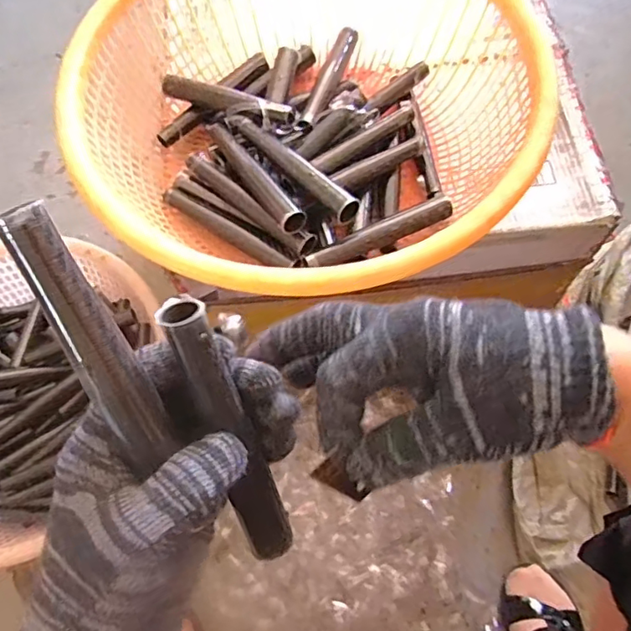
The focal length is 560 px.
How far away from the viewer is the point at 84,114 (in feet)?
1.567

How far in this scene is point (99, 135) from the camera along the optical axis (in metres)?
0.488

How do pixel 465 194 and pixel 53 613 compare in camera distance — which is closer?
pixel 53 613

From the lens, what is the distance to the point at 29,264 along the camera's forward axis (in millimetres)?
195

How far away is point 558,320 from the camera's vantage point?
0.232m

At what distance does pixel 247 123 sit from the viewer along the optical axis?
1.741 ft

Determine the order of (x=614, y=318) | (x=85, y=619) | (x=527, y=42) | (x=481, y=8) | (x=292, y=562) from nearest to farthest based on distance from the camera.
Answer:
1. (x=85, y=619)
2. (x=527, y=42)
3. (x=481, y=8)
4. (x=292, y=562)
5. (x=614, y=318)

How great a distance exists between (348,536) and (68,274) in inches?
21.67

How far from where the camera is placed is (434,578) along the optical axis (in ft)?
2.259

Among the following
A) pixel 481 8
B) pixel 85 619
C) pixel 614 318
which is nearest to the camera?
pixel 85 619

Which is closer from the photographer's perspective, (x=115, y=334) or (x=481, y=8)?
(x=115, y=334)

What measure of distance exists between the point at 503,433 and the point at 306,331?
10.5 cm

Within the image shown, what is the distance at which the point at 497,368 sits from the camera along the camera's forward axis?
22.0 cm

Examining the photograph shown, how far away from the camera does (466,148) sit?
553 mm

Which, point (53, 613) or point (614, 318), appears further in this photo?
point (614, 318)

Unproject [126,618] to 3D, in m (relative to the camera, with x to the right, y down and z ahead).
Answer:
(-0.072, 0.115, 0.212)

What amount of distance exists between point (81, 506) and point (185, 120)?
45.6 cm

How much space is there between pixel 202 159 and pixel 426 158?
0.218 meters

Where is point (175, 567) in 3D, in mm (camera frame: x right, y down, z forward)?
(-63, 113, 251)

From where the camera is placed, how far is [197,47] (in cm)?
59.3

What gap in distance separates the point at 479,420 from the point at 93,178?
347 millimetres

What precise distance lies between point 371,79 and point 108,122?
0.951ft

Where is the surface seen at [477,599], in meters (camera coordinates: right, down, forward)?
(0.194, 0.340, 0.668)
